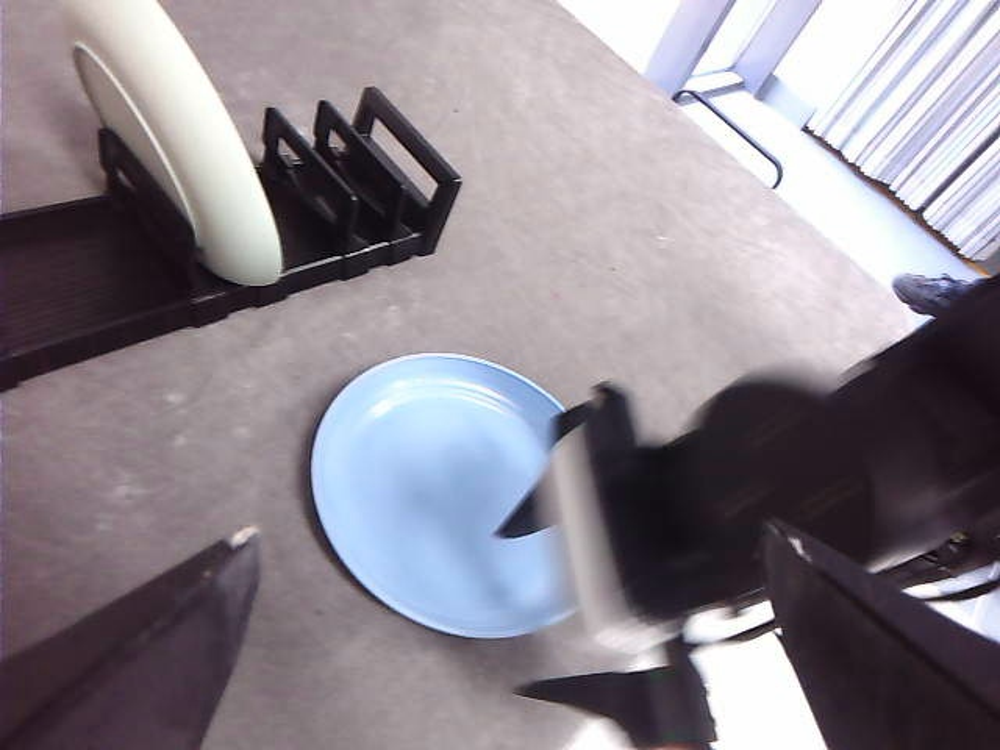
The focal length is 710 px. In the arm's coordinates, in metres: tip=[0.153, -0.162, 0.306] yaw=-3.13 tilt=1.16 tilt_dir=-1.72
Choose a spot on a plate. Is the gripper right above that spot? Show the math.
Plate: pixel (414, 471)
Going straight down, the gripper lands: below the image
Gap right in the image: about 0.029 m
Gap up in the image: about 0.214 m
Image right, in the arm's axes = (cos(yaw), sin(yaw)) = (cos(-3.13), sin(-3.13)) = (-1.000, -0.012)
Image up, in the arm's axes = (-sin(yaw), cos(yaw)) = (0.012, -1.000)
Move = gap right * image right + gap up * image up = 0.029 * (-1.000, -0.012) + 0.214 * (0.012, -1.000) = (-0.026, -0.214) m
Goal = tip + move = (0.153, -0.162) + (-0.026, -0.214) = (0.127, -0.376) m
Length of the move = sqrt((-0.026)^2 + (-0.214)^2) = 0.216 m
Lined up (within 0.02 m)? 0.216 >= 0.02, so no
